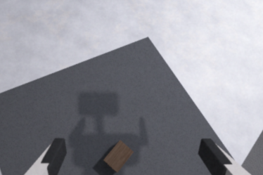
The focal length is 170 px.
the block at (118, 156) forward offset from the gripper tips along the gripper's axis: 0.151 metres
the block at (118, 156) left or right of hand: Left
